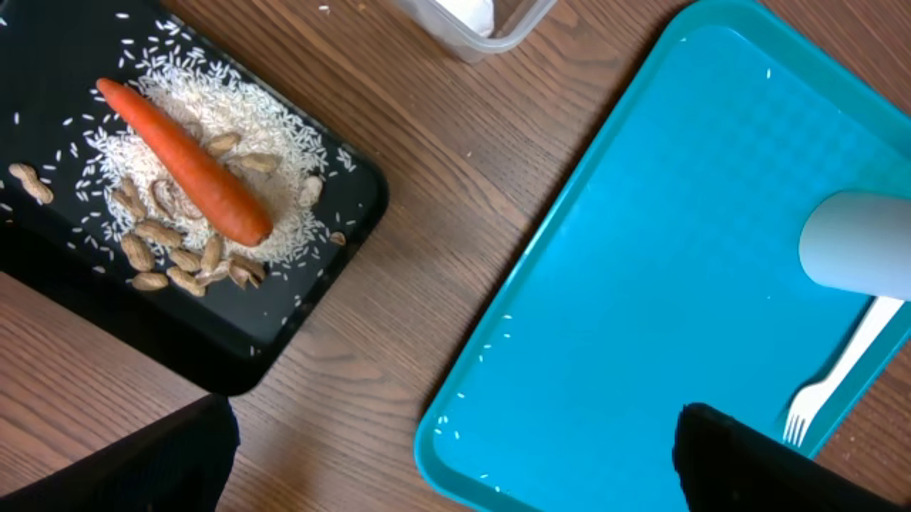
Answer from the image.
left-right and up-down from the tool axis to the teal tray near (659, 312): 0.15 m to the right, then 0.12 m down
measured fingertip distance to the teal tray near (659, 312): 0.30 m
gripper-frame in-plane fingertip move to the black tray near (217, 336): 0.17 m to the left, then 0.12 m down
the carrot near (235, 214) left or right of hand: left
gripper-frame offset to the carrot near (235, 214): 0.13 m to the left, then 0.03 m down, then 0.19 m forward
